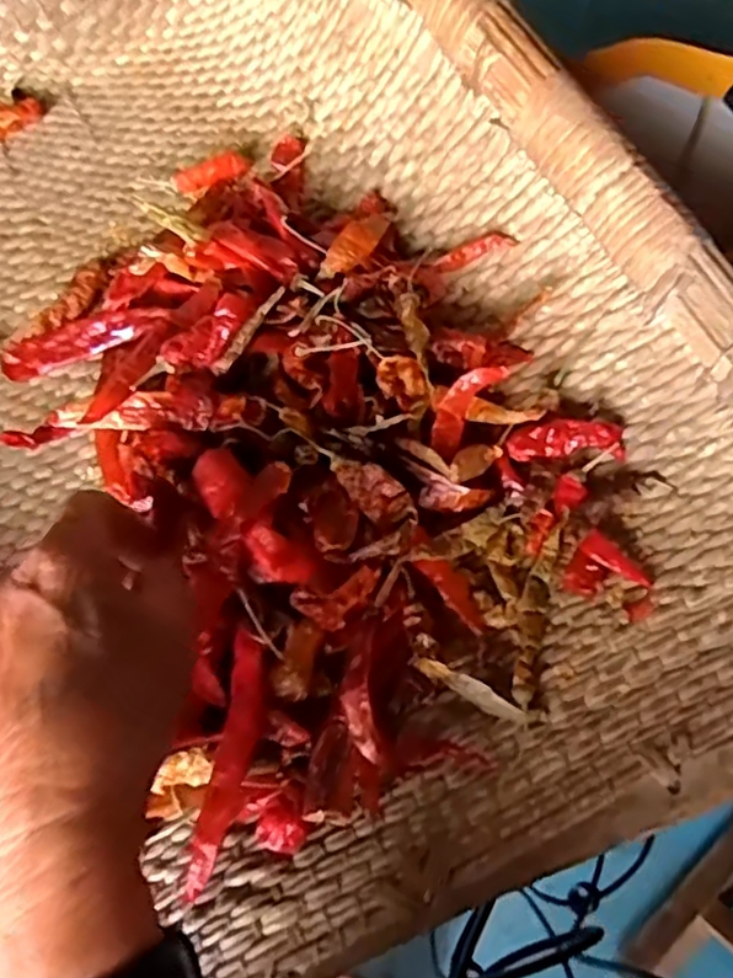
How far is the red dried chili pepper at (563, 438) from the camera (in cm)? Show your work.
Endpoints: (505, 442), (622, 436)
True size: about 5.9 cm
Size in the image = sqrt((622 - 505)^2 + (442 - 436)^2) = 117 px
Focal length: about 740 px
Depth = focal length * true size / size in the image = 740 * 5.9 / 117 = 37.3 cm
